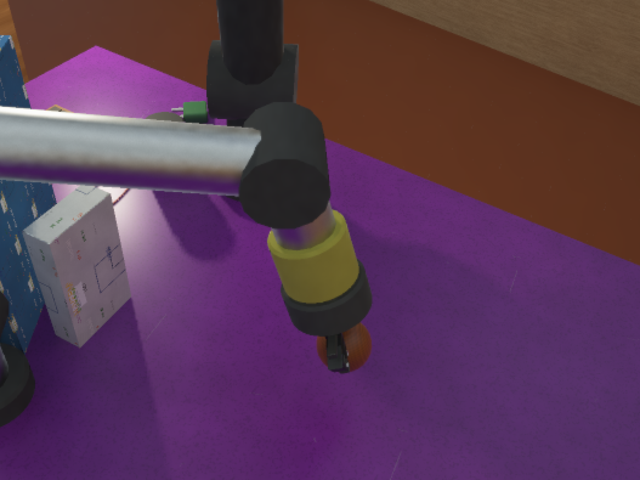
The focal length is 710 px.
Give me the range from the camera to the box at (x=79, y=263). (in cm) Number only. 74.7
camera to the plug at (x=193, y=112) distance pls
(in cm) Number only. 113.3
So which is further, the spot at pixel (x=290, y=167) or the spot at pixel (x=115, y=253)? spot at pixel (x=115, y=253)
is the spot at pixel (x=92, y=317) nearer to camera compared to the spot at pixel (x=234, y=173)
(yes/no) No.
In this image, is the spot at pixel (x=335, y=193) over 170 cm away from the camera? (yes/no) No.
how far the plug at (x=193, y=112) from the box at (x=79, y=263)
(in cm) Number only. 45.2
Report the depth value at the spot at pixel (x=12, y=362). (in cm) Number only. 74.3
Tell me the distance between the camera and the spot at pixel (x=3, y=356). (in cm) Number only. 72.1
